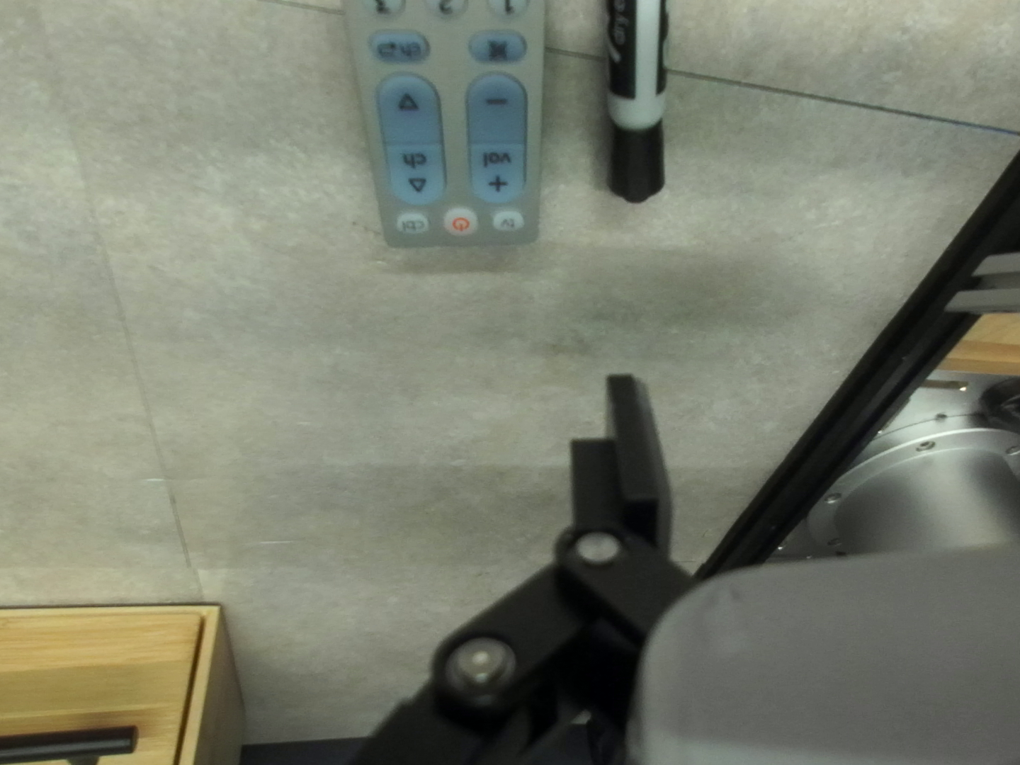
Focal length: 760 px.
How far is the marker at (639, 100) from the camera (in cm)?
21.3
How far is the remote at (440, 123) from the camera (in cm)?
20.0
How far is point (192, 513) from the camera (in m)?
0.365
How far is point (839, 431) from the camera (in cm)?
36.1
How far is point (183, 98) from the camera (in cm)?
21.0
